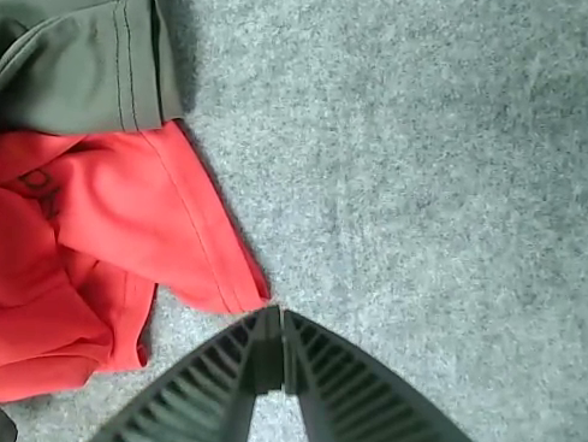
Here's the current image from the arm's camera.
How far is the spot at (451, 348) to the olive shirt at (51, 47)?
0.236 m
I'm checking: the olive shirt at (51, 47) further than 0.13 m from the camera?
Yes
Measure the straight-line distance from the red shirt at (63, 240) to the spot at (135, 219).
0.037 m
